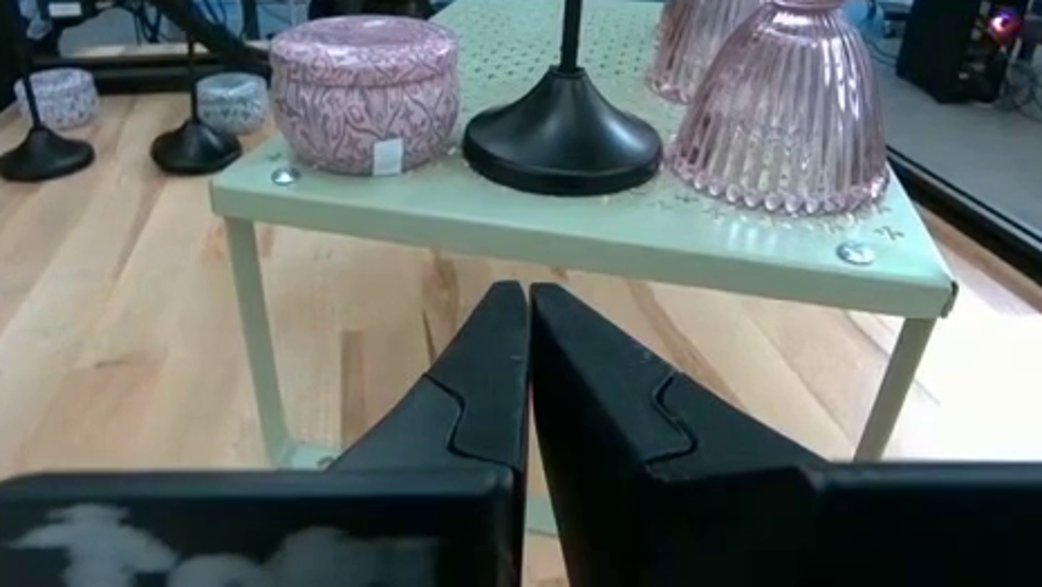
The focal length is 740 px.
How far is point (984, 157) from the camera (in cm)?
262.9
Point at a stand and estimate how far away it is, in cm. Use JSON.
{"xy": [552, 144], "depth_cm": 22.9}
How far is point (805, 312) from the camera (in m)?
0.400
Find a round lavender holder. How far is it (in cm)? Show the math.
Location: (364, 68)
Opposite edges: (272, 95), (458, 95)
Size in the image = 458 - 272 = 186 px
Physical size ~ 5.9 cm
Distance from the camera = focal length * physical size / size in the image = 740 * 5.9 / 186 = 23.5 cm
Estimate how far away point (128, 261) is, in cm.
44.7
